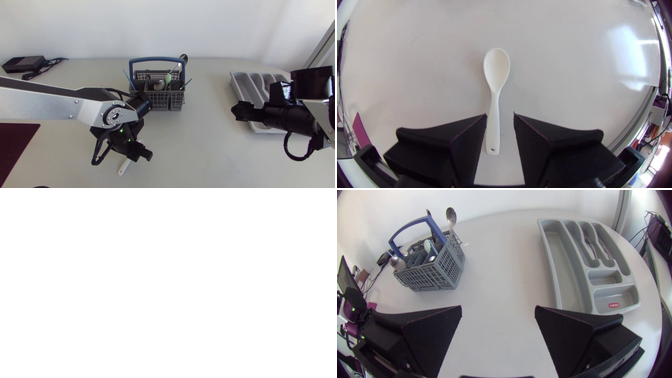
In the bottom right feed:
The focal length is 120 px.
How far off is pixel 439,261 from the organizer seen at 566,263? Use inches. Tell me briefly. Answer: The distance from the organizer seen at 566,263 to pixel 439,261 is 13.5in.
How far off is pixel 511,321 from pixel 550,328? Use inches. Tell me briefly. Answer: The distance from pixel 550,328 to pixel 511,321 is 7.2in.
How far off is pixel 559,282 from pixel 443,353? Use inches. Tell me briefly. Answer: The distance from pixel 443,353 to pixel 559,282 is 11.4in.
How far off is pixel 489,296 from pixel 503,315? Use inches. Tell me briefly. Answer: The distance from pixel 503,315 to pixel 489,296 is 2.4in.
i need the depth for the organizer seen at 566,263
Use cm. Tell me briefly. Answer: From where the picture was taken, the organizer seen at 566,263 is about 30.5cm away.
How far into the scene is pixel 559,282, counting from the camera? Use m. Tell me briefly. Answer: In camera coordinates, pixel 559,282 has a depth of 0.276m.
